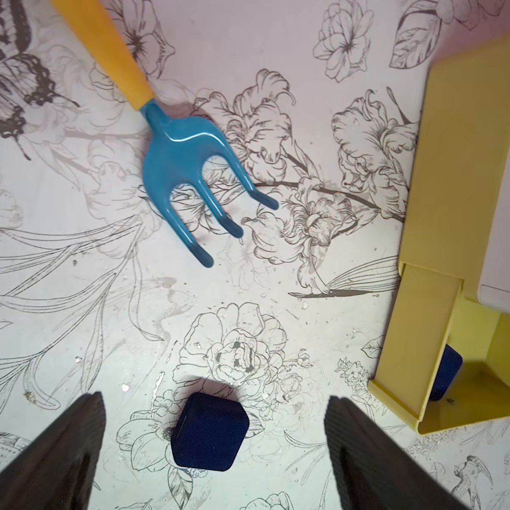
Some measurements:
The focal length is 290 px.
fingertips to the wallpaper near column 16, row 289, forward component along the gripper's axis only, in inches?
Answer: Approx. 4.1 inches.
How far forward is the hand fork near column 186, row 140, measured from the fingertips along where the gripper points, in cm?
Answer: Estimated 15.4 centimeters.
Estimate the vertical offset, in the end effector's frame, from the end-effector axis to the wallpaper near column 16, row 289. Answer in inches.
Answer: The up/down move of the end effector in its own frame that lines it up with the wallpaper near column 16, row 289 is 1.0 inches down.
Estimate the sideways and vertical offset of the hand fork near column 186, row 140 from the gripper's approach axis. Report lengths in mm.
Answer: It's 22 millimeters to the left and 61 millimeters up in the gripper's frame.
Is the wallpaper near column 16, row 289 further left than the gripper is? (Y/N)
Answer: Y
